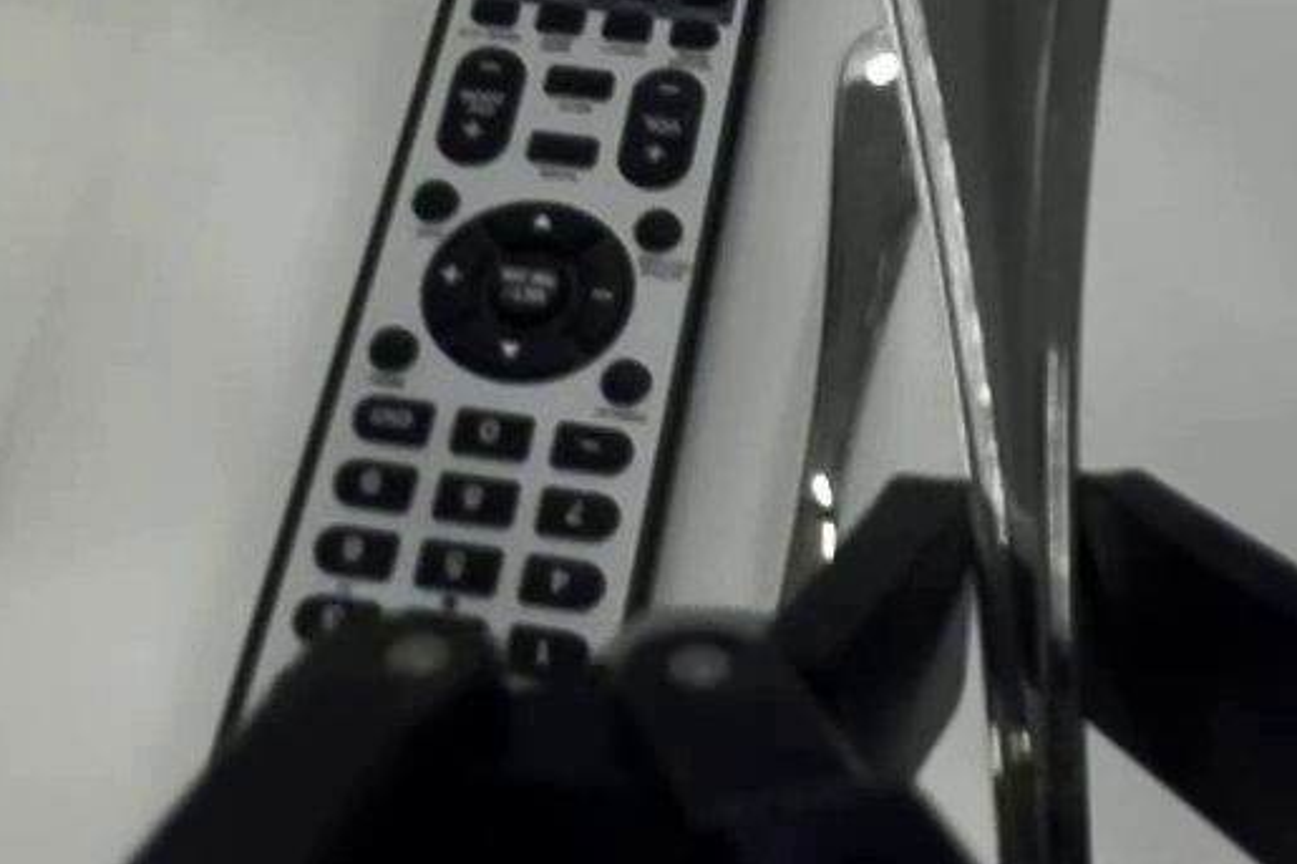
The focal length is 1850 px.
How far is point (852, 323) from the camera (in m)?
0.277
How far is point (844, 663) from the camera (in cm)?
13.1
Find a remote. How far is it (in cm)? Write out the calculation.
Location: (492, 434)
Edges: (375, 233), (697, 331)
Span in pixels = sqrt((697 - 375)**2 + (331 - 233)**2) = 337 px
True span ~ 4.8 cm
Distance from the camera = focal length * true span / span in pixels = 1850 * 4.8 / 337 = 26.4 cm
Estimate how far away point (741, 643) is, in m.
0.126
